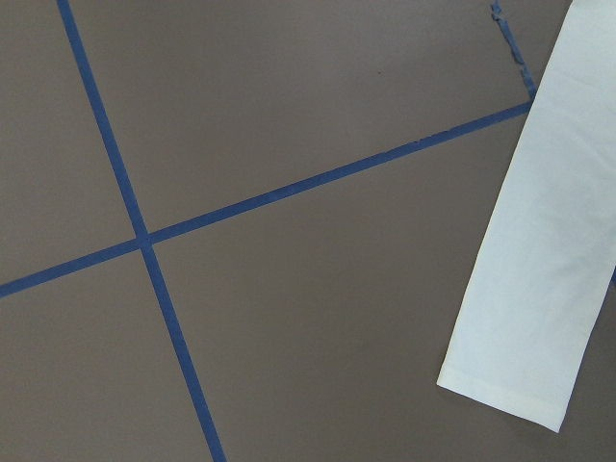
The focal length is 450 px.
the surface at <115, 120> z distance from camera = 40 centimetres.
the surface at <199, 430> z distance from camera = 37 centimetres.
distance between the surface at <115, 120> and the surface at <507, 66> = 38 centimetres.
lens-to-surface at <455, 389> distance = 40 centimetres.
the surface at <211, 37> distance from lens = 42 centimetres.
depth reading for the surface at <263, 79> = 42 centimetres.
the surface at <76, 24> distance to camera = 41 centimetres.
viewer distance to the surface at <507, 66> = 45 centimetres.
